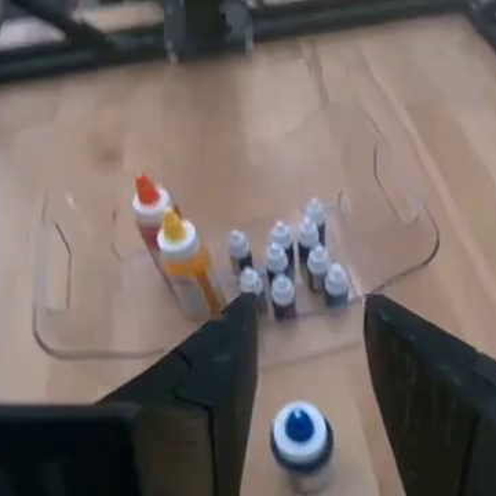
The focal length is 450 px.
**What forward distance along the tool axis separates the fingertips from the blue bottle at (299, 434)? Tell me briefly.**
0.086 m in the pointing direction.

**Up or down, going by the wrist camera, to point the end effector at the blue bottle at (299, 434)? Answer in a sentence.**
Move the hand down.

